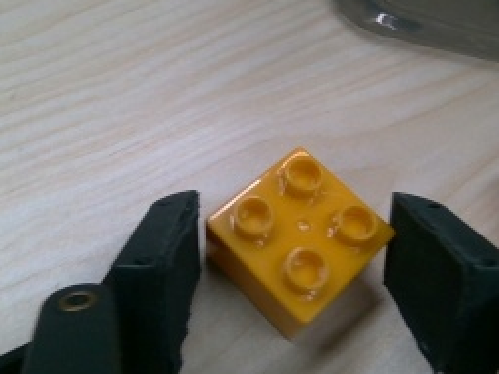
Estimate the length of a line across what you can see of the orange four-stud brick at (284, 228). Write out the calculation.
Physical size: about 2.8 cm
Edges: (244, 188), (344, 287)
Size in pixels = sqrt((344 - 244)^2 + (287 - 188)^2) = 141 px
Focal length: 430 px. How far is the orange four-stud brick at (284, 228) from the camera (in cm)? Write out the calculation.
Distance from the camera = focal length * physical size / size in pixels = 430 * 2.8 / 141 = 8.5 cm
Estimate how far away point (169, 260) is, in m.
0.07
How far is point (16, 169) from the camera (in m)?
0.12
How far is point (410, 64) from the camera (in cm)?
15.3
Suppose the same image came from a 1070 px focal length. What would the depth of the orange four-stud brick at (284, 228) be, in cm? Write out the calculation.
Distance from the camera = focal length * physical size / size in pixels = 1070 * 2.8 / 141 = 21.2 cm
